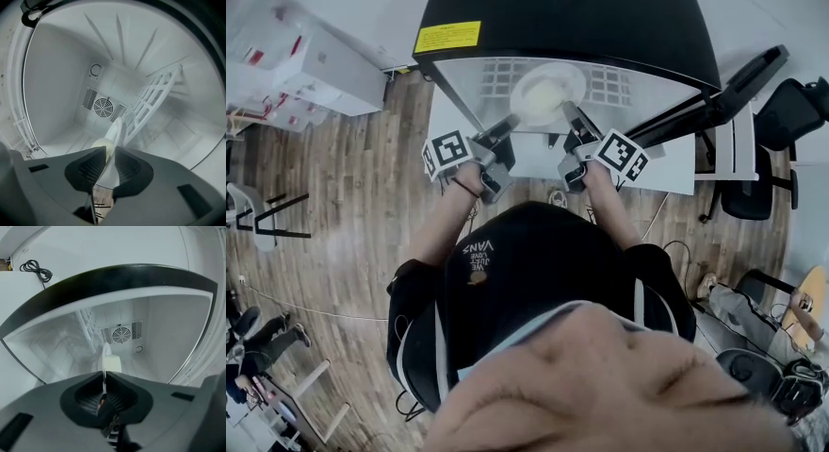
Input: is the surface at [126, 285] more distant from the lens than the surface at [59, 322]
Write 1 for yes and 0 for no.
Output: 0
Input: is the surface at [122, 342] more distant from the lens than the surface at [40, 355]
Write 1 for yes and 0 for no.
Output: 1
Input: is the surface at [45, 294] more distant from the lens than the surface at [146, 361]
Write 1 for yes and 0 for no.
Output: 0
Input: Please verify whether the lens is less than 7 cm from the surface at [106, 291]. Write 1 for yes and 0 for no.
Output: 1
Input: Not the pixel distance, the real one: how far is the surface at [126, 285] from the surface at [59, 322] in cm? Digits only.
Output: 30.0
